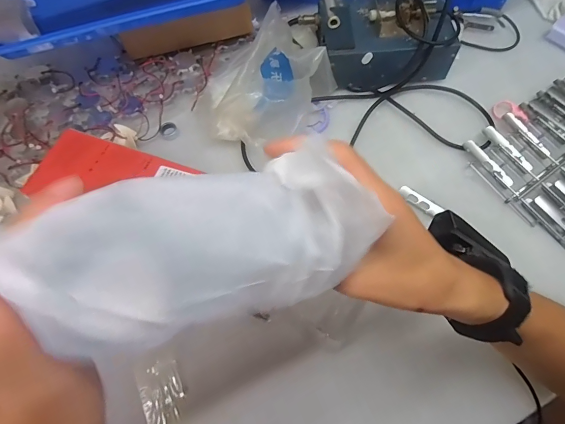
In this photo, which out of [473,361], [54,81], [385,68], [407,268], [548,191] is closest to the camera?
[407,268]

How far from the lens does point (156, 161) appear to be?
0.390 meters

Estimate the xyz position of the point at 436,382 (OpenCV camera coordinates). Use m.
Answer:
(0.154, 0.167, 0.346)

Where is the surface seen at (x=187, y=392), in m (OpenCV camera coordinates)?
(-0.092, 0.178, 0.374)

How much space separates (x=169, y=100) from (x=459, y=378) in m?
0.488

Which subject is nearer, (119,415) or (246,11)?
(119,415)

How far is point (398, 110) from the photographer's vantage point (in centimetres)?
47.1

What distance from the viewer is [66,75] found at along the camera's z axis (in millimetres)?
526

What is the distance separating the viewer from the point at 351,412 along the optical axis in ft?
1.122

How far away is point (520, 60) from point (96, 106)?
628 mm

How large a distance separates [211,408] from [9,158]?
39.4cm

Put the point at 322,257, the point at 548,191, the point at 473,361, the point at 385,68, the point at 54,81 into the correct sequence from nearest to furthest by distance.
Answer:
the point at 322,257, the point at 473,361, the point at 548,191, the point at 385,68, the point at 54,81

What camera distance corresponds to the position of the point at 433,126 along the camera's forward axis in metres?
0.458

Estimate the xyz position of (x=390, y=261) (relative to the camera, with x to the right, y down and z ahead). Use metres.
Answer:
(0.063, 0.028, 0.201)

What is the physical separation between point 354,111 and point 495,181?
8.12 inches

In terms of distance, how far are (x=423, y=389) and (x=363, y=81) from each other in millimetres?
397

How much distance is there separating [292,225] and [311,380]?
10.22 inches

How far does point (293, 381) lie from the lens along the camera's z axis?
36.0cm

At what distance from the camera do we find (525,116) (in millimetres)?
451

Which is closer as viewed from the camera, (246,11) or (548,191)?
(548,191)

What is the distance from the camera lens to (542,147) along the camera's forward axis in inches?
17.02

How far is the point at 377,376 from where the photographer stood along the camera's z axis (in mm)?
352

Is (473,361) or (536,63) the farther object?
(536,63)
